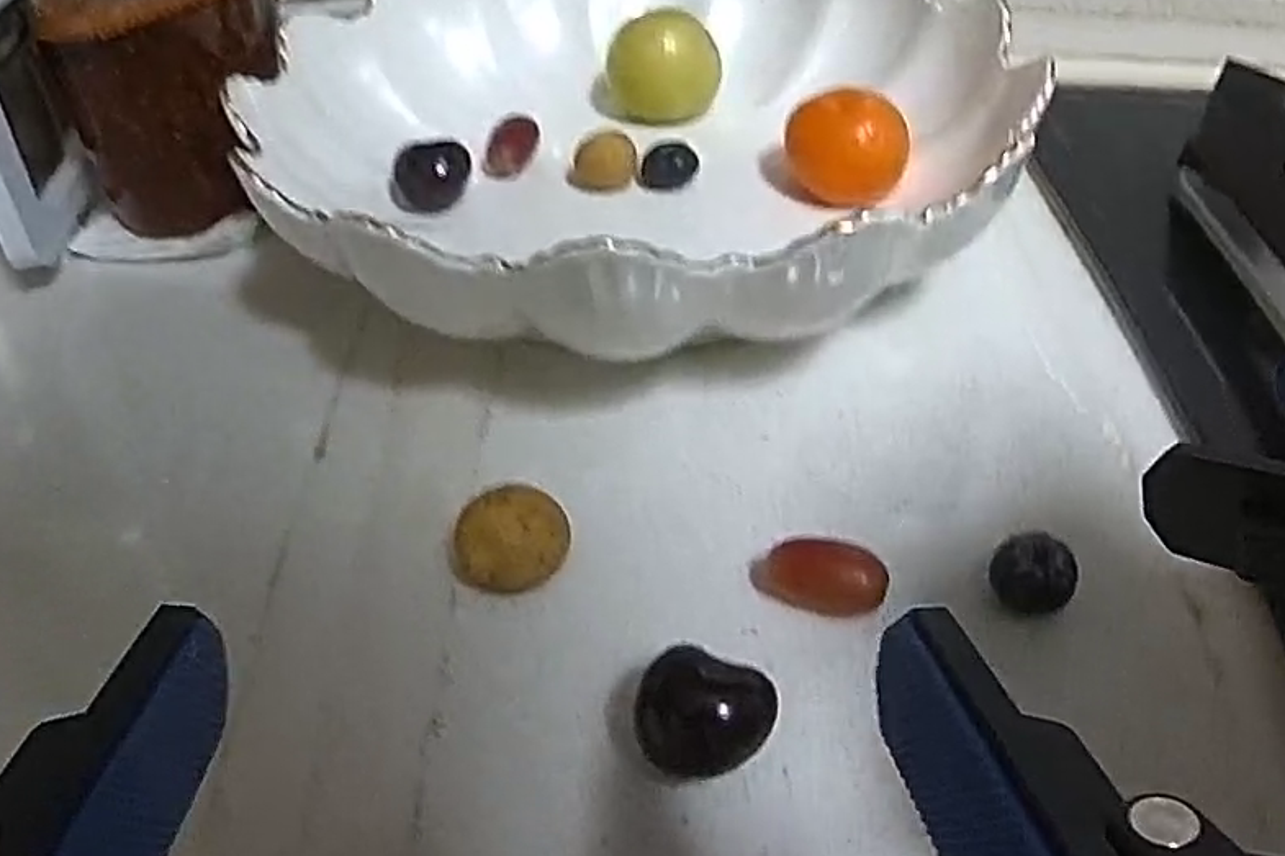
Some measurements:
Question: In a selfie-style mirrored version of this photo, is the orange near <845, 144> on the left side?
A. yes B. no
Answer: A. yes

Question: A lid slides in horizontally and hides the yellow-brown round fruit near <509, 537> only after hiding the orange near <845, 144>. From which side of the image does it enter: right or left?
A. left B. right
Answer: B. right

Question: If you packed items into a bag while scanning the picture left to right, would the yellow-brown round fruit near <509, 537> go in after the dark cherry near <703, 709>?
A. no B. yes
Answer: A. no

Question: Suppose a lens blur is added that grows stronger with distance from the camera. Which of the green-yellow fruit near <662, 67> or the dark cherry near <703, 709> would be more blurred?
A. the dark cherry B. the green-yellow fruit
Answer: B. the green-yellow fruit

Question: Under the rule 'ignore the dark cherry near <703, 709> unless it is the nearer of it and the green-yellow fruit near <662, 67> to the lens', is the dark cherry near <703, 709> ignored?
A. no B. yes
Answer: A. no

